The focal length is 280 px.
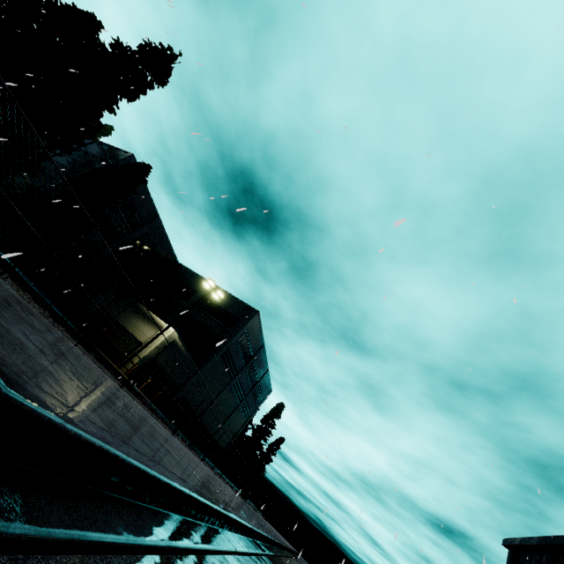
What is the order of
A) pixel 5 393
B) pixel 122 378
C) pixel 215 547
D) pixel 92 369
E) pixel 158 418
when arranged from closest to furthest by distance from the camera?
pixel 5 393 < pixel 215 547 < pixel 92 369 < pixel 122 378 < pixel 158 418

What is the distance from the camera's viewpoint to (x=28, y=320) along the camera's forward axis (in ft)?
12.2

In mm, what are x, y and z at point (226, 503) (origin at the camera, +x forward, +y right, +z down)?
(6273, -1225, 4931)

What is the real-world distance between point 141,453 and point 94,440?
3.36ft

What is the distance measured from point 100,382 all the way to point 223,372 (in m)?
32.0

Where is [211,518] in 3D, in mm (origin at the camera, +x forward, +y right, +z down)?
(3855, -970, 3235)

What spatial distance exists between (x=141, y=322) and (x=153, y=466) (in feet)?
84.2

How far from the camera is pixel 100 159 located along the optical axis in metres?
30.9

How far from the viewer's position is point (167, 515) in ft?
8.70

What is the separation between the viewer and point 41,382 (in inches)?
70.9

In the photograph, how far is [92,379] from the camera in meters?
4.32

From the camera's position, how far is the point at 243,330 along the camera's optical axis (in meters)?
34.4

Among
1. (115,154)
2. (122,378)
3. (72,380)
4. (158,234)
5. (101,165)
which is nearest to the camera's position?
(72,380)

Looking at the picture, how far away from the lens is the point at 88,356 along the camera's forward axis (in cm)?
804

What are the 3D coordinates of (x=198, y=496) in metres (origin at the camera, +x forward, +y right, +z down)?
(3.24, -0.96, 2.47)

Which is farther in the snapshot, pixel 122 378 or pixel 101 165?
pixel 101 165

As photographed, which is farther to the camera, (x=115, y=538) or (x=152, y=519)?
(x=152, y=519)

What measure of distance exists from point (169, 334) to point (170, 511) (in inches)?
909

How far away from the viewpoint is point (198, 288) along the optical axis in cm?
3888

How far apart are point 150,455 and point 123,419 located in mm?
846

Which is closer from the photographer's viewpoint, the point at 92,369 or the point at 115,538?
the point at 115,538

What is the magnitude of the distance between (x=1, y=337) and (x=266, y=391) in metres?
53.5

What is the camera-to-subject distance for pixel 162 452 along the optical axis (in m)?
4.09
